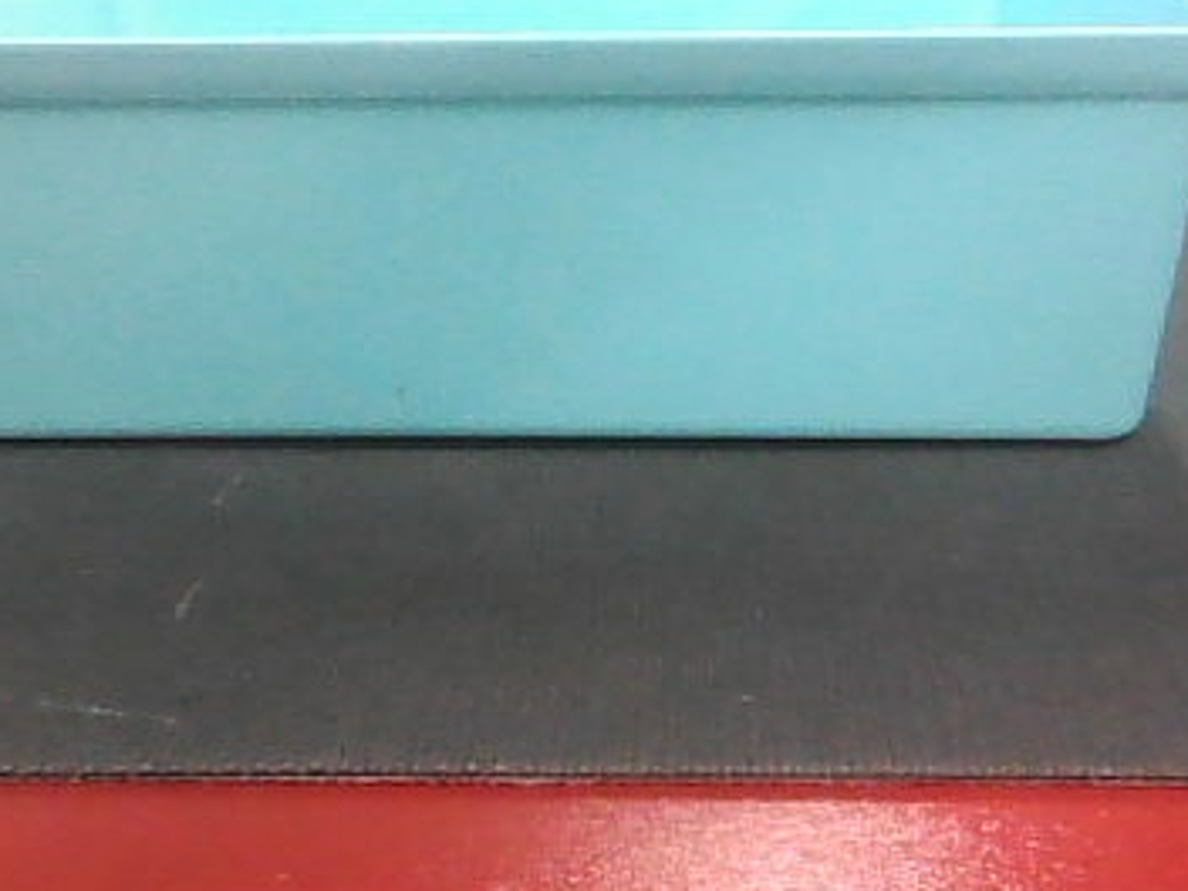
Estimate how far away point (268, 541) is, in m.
0.362
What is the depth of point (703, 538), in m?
0.360
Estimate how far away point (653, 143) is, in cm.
36.3
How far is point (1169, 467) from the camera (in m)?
0.384
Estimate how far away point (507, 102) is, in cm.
35.8
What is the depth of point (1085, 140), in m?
0.356
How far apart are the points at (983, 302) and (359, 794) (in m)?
0.177
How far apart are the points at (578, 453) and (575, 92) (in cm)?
8.8
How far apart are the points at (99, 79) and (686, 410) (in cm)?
15.0
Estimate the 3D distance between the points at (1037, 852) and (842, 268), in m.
0.144
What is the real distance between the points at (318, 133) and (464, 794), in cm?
15.1
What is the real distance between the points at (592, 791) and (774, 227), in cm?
13.9
